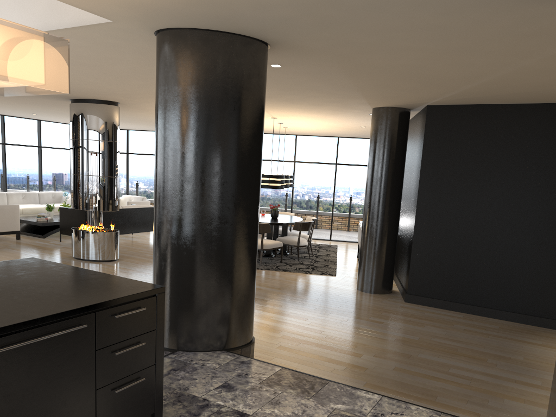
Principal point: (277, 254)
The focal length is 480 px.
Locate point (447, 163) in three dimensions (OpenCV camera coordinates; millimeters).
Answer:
(2259, -1215, 6383)

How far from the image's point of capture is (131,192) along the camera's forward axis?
14.8m

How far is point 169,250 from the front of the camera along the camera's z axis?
3857 millimetres

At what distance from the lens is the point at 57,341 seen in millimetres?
2091

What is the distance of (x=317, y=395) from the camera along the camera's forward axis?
3.32 m

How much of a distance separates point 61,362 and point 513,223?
18.5 feet

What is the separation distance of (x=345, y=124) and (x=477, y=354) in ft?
19.1

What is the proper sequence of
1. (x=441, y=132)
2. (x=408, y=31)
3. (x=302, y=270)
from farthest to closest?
(x=302, y=270) > (x=441, y=132) > (x=408, y=31)

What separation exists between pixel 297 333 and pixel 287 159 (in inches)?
324

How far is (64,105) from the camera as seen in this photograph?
29.8ft

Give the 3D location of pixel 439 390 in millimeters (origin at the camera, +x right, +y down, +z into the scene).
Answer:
(1360, 1143, 4036)

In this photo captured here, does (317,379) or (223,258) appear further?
(223,258)

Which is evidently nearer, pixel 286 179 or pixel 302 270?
pixel 302 270

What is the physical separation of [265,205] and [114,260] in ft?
17.6

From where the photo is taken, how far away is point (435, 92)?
552 centimetres

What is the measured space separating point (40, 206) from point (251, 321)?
999cm

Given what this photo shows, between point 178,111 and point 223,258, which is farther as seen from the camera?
point 223,258

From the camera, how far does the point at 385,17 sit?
3048 mm

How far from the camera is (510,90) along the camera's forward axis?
16.9 ft

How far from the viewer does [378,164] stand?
698 cm

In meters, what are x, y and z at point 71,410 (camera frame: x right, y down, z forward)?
(-0.95, 0.72, 2.20)

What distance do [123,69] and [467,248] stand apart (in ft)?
15.7

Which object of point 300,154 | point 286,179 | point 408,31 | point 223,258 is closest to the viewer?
point 408,31
